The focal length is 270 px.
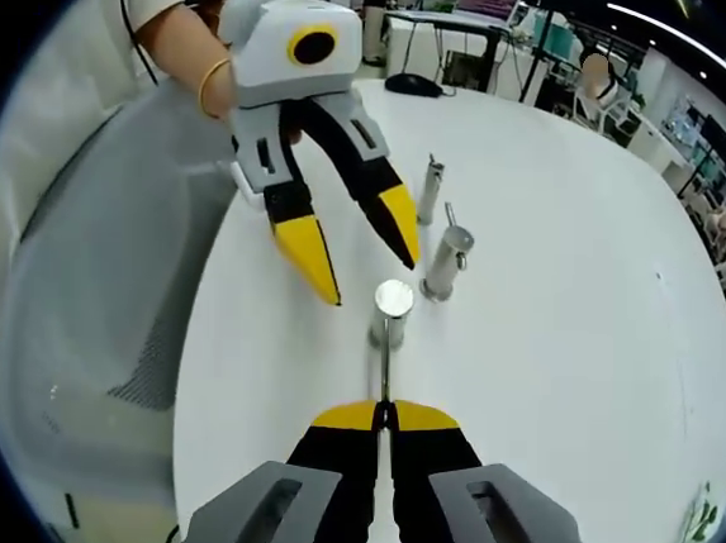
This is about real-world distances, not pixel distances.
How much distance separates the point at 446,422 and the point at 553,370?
15.0 centimetres

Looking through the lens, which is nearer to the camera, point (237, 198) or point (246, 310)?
point (246, 310)

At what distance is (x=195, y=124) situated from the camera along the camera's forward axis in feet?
0.77

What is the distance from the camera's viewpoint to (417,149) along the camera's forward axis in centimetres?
30.8

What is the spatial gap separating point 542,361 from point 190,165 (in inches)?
15.49

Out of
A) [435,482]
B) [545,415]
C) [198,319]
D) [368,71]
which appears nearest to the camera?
[435,482]

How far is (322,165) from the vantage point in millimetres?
288

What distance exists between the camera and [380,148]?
0.15 m

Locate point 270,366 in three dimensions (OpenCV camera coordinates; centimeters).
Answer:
(-6.5, 6.5, 17.2)

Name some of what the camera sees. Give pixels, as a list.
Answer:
- thin cotter pin (385, 371)

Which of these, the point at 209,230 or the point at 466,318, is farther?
the point at 209,230

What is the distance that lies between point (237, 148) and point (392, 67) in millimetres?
2175

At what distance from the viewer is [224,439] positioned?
14.2cm

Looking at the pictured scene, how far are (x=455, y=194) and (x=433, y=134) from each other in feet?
0.42

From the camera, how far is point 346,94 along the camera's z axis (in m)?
0.15

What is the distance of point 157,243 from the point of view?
211 millimetres

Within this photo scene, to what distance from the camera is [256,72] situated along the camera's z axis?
105 mm

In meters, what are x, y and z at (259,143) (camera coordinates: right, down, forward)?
(-0.058, -0.071, 0.129)
